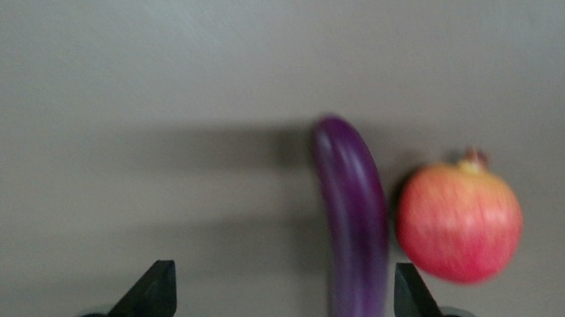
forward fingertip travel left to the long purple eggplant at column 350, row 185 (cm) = 7
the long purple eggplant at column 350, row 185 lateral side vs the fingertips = right
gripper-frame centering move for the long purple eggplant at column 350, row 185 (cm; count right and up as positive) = (4, 2)
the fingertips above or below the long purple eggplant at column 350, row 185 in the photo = below
